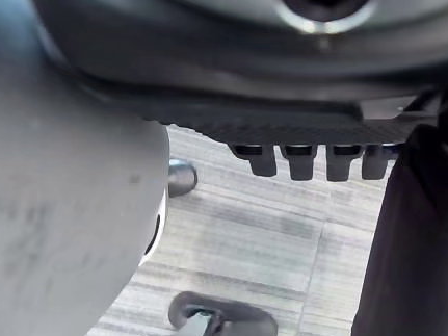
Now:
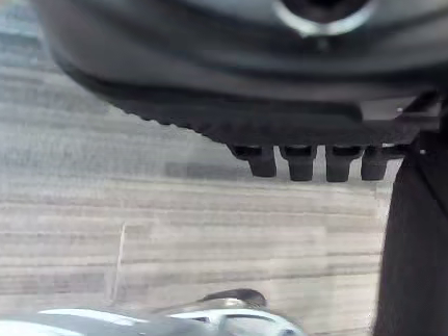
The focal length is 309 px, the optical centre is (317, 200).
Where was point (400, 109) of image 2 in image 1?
on the gripper
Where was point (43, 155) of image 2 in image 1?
hidden
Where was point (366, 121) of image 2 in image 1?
on the gripper
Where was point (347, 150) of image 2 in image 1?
on the gripper
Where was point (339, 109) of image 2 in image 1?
on the gripper
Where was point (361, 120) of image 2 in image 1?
on the gripper
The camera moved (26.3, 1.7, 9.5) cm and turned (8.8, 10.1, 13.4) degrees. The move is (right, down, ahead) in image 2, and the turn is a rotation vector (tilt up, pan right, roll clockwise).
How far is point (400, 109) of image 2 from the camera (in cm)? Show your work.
Same point in image 1: it moves with the camera, so can't triangulate
Depth by eye ~ 6.1 cm
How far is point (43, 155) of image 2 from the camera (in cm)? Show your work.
Same point in image 1: hidden, so can't triangulate
Depth by eye ~ 51.2 cm
